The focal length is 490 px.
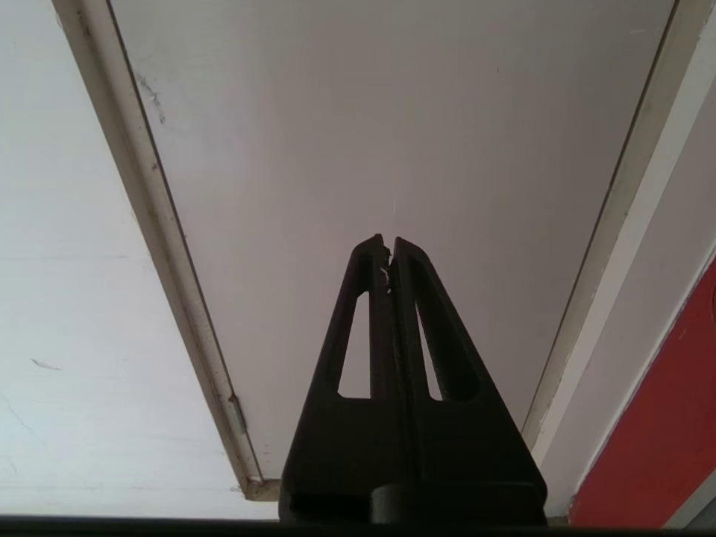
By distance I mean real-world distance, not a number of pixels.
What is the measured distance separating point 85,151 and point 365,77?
29.2cm

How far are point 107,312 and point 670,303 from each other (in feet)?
2.379

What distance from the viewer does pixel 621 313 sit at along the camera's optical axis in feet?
2.062

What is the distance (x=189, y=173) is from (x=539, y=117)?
0.377 metres

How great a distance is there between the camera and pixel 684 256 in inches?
22.41

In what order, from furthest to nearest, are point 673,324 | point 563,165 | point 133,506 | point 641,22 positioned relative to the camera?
1. point 133,506
2. point 673,324
3. point 563,165
4. point 641,22

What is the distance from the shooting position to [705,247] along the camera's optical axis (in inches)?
22.00

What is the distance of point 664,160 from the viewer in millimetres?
511

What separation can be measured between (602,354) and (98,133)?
26.83 inches

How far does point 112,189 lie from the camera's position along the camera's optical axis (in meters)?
0.513

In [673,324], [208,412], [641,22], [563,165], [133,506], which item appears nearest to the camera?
[641,22]

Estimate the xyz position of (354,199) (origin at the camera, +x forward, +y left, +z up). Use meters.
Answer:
(0.559, 0.004, 0.079)

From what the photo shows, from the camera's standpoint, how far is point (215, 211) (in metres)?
0.566

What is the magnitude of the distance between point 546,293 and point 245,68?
466 millimetres

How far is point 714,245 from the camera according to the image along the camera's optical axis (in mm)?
555

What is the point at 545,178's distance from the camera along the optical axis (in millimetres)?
546

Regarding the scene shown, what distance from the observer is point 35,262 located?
1.890ft

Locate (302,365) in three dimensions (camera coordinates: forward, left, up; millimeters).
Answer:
(744, 86, -149)

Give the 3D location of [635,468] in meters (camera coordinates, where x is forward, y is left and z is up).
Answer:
(0.724, -0.414, -0.298)

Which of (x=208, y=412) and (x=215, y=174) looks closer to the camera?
(x=215, y=174)

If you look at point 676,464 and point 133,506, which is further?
point 133,506

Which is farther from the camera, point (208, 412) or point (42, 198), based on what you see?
point (208, 412)

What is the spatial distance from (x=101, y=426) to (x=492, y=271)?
0.687 m
